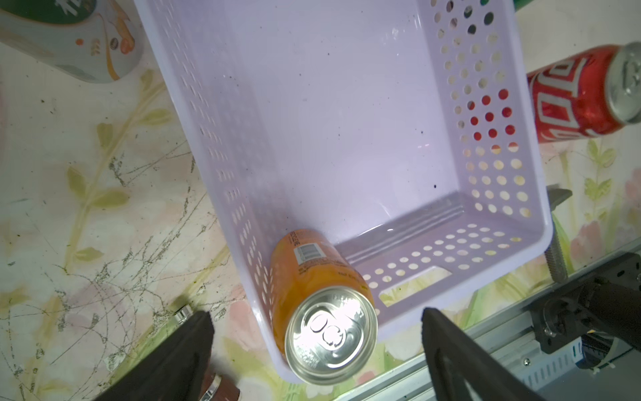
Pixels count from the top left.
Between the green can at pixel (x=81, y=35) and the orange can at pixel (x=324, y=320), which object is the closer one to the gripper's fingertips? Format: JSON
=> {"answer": "orange can"}
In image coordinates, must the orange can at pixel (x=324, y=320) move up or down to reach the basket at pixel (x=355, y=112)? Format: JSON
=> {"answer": "up"}
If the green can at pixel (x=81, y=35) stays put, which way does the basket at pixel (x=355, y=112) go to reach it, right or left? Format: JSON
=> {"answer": "left"}
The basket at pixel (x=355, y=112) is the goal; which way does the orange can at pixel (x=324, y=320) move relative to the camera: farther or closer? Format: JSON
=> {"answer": "farther"}
